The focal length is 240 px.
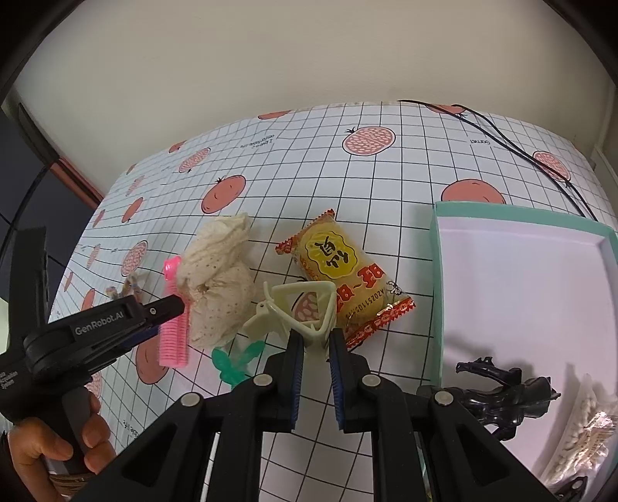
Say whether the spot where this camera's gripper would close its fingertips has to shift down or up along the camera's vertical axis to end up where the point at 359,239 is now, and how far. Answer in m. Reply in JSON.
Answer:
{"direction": "up", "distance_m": 0.063}

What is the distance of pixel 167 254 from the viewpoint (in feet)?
0.869

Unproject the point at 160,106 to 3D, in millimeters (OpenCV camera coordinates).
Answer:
(-405, -441, 416)

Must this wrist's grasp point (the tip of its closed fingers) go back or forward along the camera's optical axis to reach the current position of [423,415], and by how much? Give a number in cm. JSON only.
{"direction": "back", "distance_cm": 6.6}

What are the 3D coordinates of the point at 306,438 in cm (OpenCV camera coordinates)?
(-0.4, 11.3, 13.4)

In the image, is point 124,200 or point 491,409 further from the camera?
point 124,200

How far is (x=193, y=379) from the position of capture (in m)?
0.177

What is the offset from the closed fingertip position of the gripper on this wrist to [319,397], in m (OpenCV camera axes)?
(0.003, 0.049, 0.017)

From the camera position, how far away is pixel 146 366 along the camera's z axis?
0.197 m

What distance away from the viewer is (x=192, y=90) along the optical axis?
37.3 cm

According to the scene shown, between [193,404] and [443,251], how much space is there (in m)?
0.182

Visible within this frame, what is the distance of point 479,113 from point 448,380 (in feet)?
1.137

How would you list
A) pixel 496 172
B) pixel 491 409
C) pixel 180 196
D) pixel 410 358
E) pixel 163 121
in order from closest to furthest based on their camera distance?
1. pixel 491 409
2. pixel 410 358
3. pixel 496 172
4. pixel 180 196
5. pixel 163 121

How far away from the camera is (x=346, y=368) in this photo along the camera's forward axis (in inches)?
3.39

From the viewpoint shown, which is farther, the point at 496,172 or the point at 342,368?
the point at 496,172

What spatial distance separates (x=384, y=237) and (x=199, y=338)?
0.166 meters

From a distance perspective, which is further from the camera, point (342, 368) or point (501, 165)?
point (501, 165)

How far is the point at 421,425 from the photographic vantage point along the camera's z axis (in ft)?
0.205

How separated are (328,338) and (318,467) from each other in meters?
0.100

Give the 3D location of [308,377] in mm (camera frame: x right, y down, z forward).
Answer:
(-4, 73, 155)

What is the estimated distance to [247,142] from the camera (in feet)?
1.103

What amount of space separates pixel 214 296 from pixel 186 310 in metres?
0.036

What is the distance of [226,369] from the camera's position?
152 mm

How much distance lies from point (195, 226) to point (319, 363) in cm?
22.6

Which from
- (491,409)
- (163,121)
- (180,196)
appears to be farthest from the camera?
(163,121)

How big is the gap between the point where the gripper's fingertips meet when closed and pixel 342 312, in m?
0.025

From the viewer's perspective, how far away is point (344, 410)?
0.069 m
